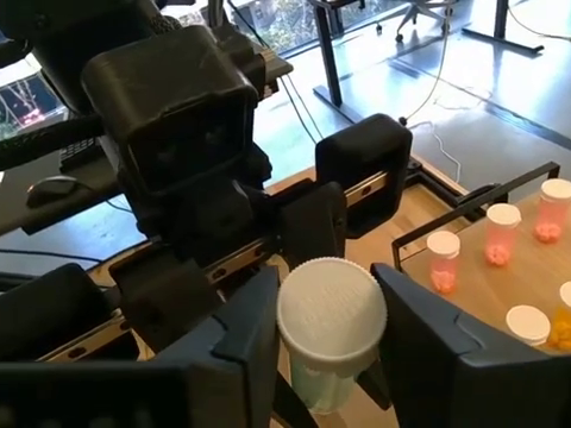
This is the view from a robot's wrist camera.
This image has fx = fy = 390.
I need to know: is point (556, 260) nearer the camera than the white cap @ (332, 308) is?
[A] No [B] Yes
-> A
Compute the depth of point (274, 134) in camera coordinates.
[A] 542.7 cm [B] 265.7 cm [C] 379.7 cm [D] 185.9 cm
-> B
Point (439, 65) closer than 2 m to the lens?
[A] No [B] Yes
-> A
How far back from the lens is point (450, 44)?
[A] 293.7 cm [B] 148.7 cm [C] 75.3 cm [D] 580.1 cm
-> A
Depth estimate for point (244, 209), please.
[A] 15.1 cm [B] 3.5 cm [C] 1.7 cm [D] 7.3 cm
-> A
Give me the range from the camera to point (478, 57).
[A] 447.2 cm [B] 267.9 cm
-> B
